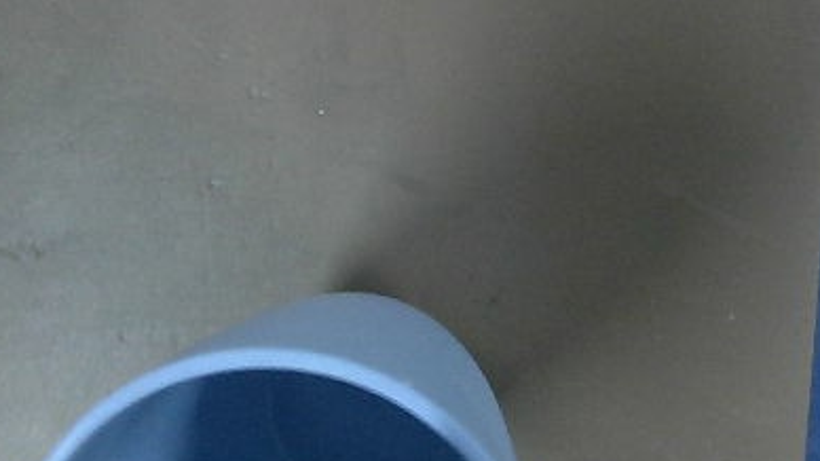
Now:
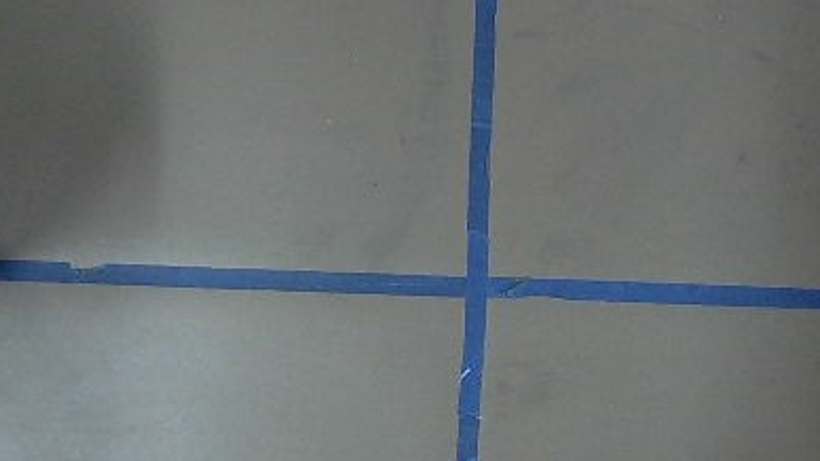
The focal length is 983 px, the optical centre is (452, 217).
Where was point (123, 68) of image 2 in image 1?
out of view
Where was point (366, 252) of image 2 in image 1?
out of view
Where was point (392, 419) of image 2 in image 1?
out of view
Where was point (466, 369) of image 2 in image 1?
out of view
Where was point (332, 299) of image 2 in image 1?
out of view
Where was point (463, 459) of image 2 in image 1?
out of view
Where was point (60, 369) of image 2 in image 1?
out of view
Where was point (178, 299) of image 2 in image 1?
out of view
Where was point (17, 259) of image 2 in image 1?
out of view
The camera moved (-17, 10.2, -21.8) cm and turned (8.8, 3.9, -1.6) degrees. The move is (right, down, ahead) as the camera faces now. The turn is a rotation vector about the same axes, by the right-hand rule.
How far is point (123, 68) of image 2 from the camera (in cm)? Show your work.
In image 1: out of view, so can't triangulate
Depth: about 44.8 cm
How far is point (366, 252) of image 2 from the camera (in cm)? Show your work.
In image 1: out of view, so can't triangulate
Depth: about 45.8 cm
